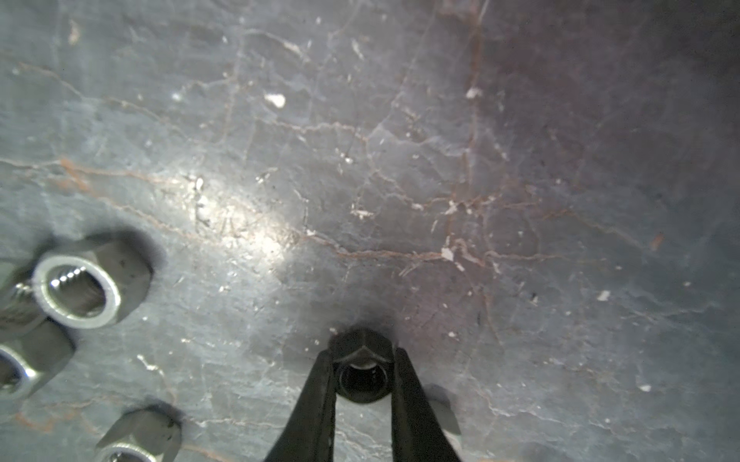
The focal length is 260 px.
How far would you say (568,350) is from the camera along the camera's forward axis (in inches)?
4.11

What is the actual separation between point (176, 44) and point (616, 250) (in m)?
0.15

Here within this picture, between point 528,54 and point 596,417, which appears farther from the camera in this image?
point 596,417

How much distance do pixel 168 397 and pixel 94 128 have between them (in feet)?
0.31

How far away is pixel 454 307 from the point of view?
9.7 cm

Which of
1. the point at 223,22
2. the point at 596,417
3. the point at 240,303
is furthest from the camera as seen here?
the point at 596,417

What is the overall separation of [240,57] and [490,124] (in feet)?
0.25

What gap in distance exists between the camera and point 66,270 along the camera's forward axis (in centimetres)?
7.6

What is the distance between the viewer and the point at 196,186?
0.08m

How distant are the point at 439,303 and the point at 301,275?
0.169 feet

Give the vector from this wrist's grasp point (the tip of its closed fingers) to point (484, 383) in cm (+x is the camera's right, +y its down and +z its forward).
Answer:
(5.1, 1.2, 1.3)

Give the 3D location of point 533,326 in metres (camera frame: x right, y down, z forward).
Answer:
(0.066, 0.038, 0.100)

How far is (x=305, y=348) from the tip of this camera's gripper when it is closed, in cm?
2.2

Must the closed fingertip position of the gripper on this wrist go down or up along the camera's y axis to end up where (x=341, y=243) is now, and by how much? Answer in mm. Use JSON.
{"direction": "up", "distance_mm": 43}

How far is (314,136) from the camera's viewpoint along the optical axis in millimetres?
79

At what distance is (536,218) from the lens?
88mm

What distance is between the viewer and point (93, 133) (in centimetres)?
7.6

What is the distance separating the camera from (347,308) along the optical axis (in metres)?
0.10

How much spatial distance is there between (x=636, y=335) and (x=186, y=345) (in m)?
0.18

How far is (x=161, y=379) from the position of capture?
10.0 cm

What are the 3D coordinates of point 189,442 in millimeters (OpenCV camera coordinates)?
(-74, 88, 110)

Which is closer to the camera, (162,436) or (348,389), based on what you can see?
(348,389)

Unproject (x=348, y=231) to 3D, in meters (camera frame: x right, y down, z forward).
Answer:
(-0.005, 0.003, 0.087)

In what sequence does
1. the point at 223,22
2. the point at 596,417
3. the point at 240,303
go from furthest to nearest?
the point at 596,417 → the point at 240,303 → the point at 223,22

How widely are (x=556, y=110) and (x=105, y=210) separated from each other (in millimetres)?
144

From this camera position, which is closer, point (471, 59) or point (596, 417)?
point (471, 59)

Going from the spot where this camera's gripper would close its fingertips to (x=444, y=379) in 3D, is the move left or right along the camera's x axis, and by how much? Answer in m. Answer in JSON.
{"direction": "right", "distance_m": 0.034}
